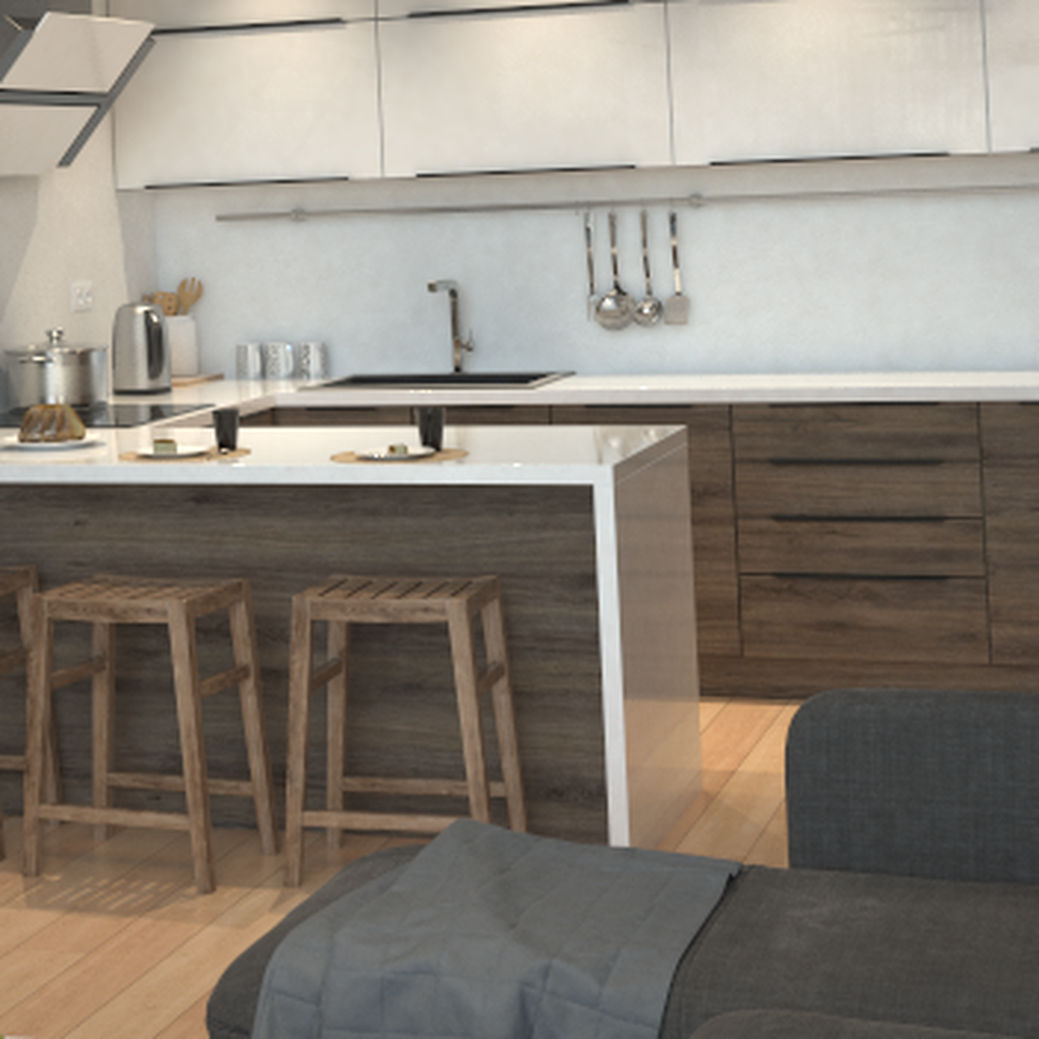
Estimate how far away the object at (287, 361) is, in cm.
812.8
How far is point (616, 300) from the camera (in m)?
7.716
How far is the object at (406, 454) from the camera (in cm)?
573.3
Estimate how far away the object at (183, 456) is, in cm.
595.4
